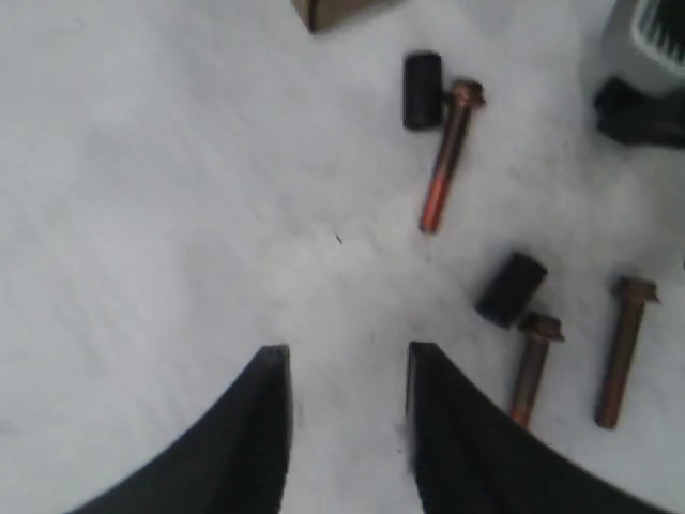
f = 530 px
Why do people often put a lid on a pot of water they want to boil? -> To trap heat so it boils faster
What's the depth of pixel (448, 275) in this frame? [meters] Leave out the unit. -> 0.272
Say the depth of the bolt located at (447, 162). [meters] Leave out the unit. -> 0.269
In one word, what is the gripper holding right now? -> Nothing
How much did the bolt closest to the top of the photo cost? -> Can't tell from a photo
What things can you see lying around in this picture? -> Three copper-coloured bolts, two short black cylinders, part of a brown box-like object, and a grey and black object at the top right, all on a pale surface.
